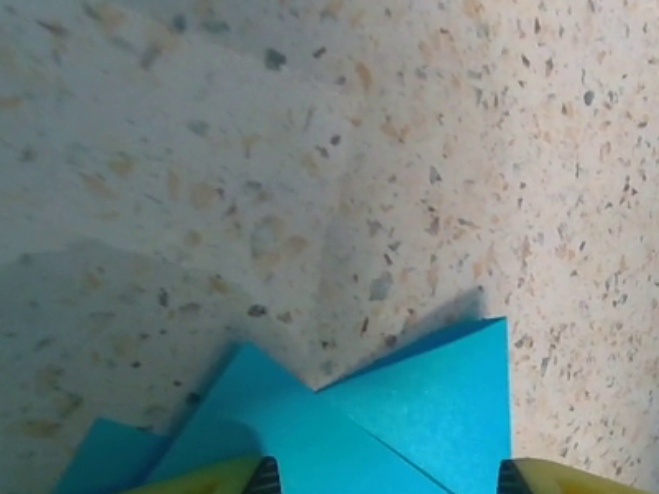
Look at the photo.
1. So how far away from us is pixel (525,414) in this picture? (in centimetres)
approx. 13.6 cm
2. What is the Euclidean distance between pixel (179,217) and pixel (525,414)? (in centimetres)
approx. 9.1 cm
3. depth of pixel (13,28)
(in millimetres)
approx. 66 mm
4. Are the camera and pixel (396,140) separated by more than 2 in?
yep
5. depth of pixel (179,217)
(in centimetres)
approx. 8.0 cm
